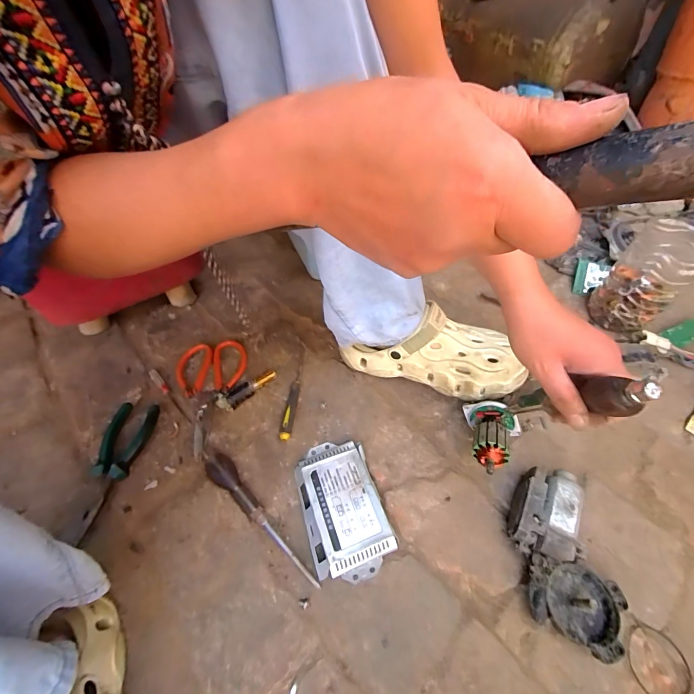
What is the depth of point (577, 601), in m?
0.33
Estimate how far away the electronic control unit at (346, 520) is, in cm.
41.8
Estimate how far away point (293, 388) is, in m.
0.52
